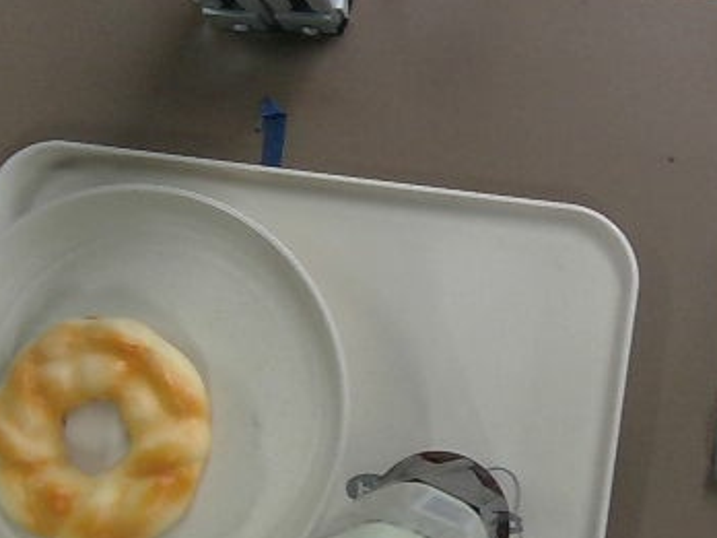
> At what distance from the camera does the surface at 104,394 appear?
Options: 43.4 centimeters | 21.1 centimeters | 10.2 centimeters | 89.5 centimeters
43.4 centimeters
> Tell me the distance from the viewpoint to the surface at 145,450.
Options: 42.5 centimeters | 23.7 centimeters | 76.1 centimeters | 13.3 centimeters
42.5 centimeters
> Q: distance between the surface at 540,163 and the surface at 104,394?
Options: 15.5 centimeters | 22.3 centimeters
22.3 centimeters
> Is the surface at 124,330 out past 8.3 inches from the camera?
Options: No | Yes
Yes
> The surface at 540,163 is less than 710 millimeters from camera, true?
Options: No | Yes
Yes
